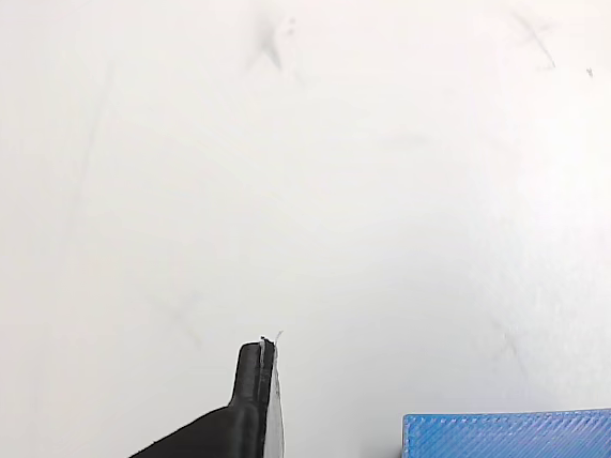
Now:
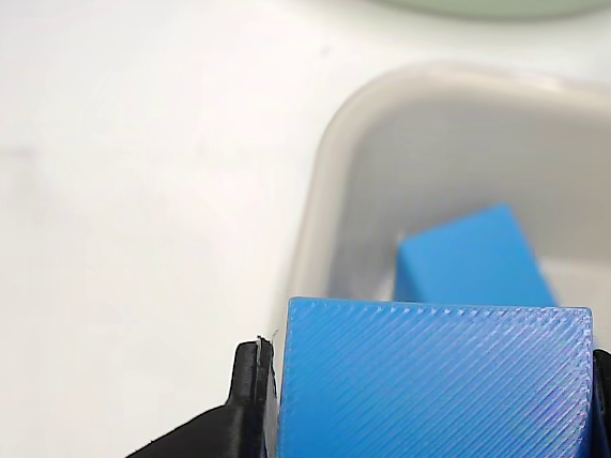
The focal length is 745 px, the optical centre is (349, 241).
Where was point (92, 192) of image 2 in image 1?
out of view
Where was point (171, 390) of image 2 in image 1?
out of view
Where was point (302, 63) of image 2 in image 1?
out of view
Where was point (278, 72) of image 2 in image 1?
out of view
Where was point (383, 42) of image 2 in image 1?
out of view
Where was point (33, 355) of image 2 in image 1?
out of view
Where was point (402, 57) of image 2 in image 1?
out of view
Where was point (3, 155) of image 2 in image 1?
out of view
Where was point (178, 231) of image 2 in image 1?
out of view
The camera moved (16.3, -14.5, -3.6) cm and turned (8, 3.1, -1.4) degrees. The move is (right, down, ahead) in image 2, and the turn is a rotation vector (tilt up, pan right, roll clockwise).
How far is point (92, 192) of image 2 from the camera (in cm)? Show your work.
In image 1: out of view, so can't triangulate
Depth ~ 34.6 cm
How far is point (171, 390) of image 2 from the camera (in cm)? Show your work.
In image 1: out of view, so can't triangulate
Depth ~ 29.6 cm
